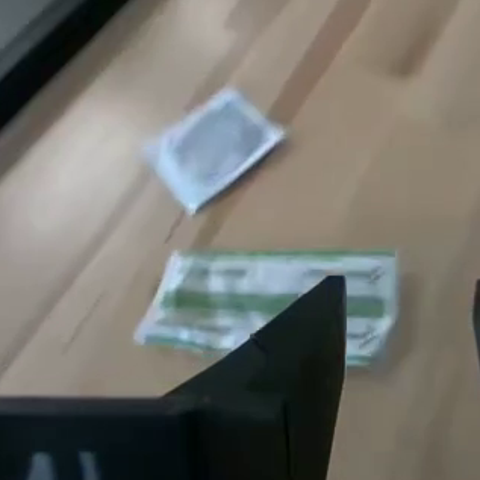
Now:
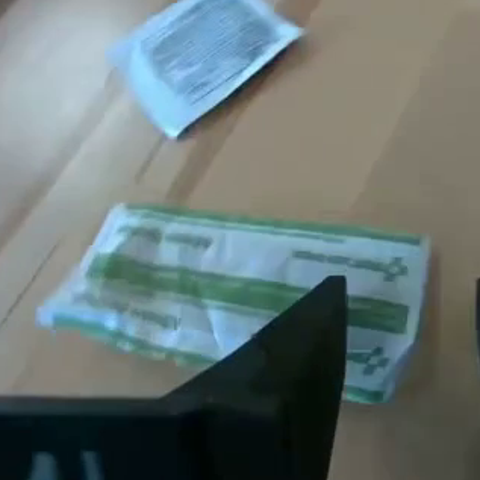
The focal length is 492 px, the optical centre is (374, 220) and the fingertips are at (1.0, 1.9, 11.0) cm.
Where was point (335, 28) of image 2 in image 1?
[309, 132]
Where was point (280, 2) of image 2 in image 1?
[269, 112]
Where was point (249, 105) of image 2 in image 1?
[249, 187]
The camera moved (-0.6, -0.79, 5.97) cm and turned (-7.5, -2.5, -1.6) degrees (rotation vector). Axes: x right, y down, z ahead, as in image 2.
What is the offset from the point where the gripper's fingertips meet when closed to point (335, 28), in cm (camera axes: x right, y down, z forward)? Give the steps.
Match in image 1: (309, 132)
Lens distortion: small
With the camera's turn undone = (309, 132) rotated by (7.5, 2.5, 1.6) degrees = (332, 63)
Disparity in y = 63 - 28 = 35 px
Pixels from centre = 63 - 220 = -157 px
Depth = (focal length * move down - pixels from centre * move ahead) / disparity = (492 * (-0.79) - (-157) * 5.97) / 35 = (-388.68 - (-937.29)) / 35 = 548.61 / 35 = 15.7 cm
Right of the camera = (x - centre x) * depth / focal length = (335 - 374) * 15.7 / 492 = -1.2 cm
Down from the camera = (y - centre y) * depth / focal length = (28 - 220) * 15.7 / 492 = -6.1 cm
Offset = (right, down, depth) - fingertips = (-1.2, -6.1, 15.7) - (1.0, 1.9, 11.0) = (-2.2, -8.0, 4.7) cm
If I closed now, would that point be between the fingertips? no
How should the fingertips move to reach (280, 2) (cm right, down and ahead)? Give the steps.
Match in image 1: (269, 112)
Lens distortion: small
With the camera's turn undone = (269, 112) rotated by (7.5, 2.5, 1.6) degrees = (292, 41)
Disparity in y = 41 - 2 = 39 px
Pixels from centre = 41 - 220 = -179 px
Depth = (focal length * move down - pixels from centre * move ahead) / disparity = (492 * (-0.79) - (-179) * 5.97) / 39 = (-388.68 - (-1068.63)) / 39 = 679.95 / 39 = 17.4 cm
Right of the camera = (x - centre x) * depth / focal length = (280 - 374) * 17.4 / 492 = -3.3 cm
Down from the camera = (y - centre y) * depth / focal length = (2 - 220) * 17.4 / 492 = -7.7 cm
Offset = (right, down, depth) - fingertips = (-3.3, -7.7, 17.4) - (1.0, 1.9, 11.0) = (-4.3, -9.6, 6.4) cm
If I closed now, would that point be between the fingertips? no
